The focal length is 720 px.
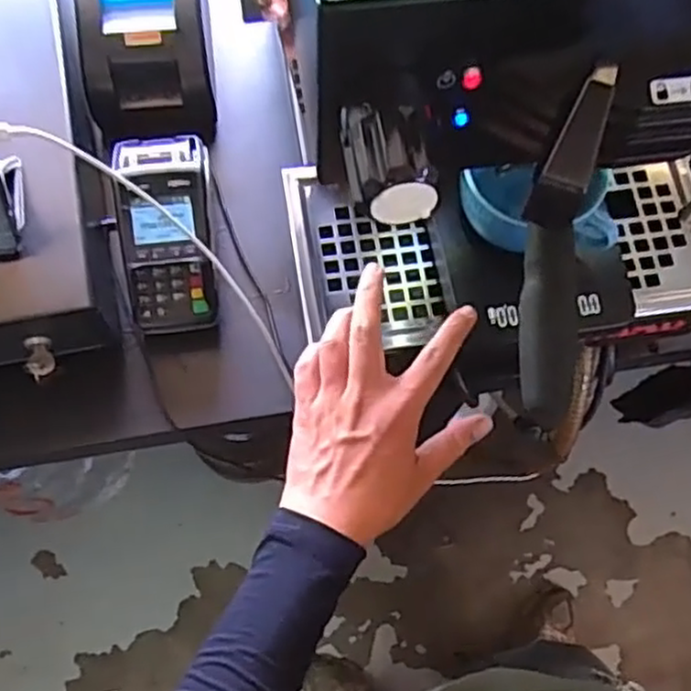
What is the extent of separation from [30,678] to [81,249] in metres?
1.178

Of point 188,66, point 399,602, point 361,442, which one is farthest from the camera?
point 399,602

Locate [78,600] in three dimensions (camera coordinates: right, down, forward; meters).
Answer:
(-0.553, 0.528, 1.420)

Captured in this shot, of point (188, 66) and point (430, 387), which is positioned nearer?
point (430, 387)

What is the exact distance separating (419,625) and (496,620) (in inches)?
6.27

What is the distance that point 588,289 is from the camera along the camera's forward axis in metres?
0.519

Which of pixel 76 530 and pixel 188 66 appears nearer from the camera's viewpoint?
pixel 188 66

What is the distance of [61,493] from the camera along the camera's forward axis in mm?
1303

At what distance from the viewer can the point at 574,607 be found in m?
1.451

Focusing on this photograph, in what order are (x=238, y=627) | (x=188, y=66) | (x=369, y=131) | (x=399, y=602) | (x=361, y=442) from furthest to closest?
1. (x=399, y=602)
2. (x=188, y=66)
3. (x=361, y=442)
4. (x=238, y=627)
5. (x=369, y=131)

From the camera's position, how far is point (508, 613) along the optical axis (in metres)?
1.433

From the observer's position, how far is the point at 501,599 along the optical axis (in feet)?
4.734

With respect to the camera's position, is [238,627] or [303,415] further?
[303,415]

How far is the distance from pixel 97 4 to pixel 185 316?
289 millimetres

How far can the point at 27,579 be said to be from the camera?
1418 mm

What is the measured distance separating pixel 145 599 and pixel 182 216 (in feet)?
3.540

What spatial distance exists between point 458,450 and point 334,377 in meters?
0.100

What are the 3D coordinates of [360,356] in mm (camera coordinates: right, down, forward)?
(9, 8, 466)

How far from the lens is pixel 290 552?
0.412m

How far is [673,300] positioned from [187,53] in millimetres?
459

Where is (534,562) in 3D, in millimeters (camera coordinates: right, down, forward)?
(398, 459, 1476)

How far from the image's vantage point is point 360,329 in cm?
46.9

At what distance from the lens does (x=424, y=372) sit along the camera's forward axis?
468mm
